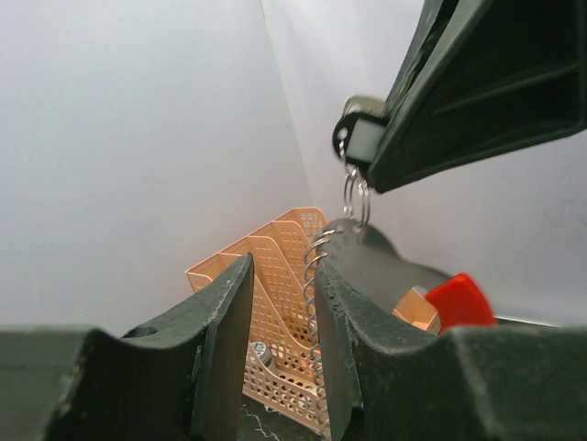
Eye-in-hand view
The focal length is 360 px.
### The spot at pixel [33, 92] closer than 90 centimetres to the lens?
Yep

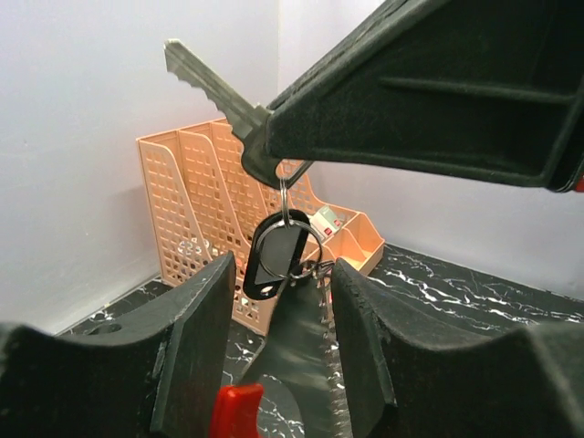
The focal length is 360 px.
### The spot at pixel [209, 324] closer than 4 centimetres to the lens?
Nope

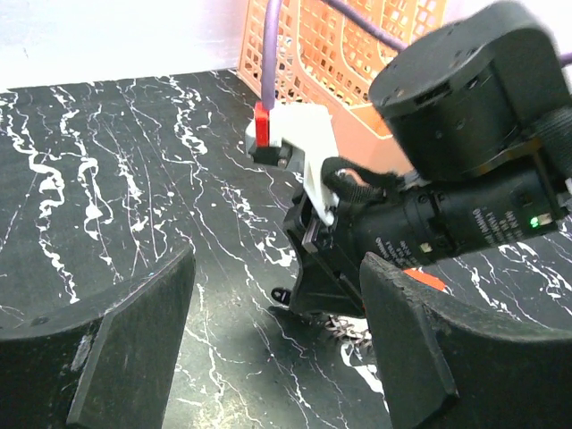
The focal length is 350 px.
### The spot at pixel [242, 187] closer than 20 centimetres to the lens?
Nope

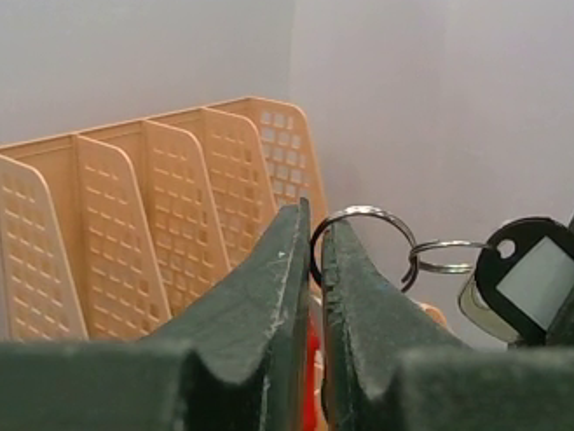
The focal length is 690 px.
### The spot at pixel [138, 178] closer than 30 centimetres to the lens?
Nope

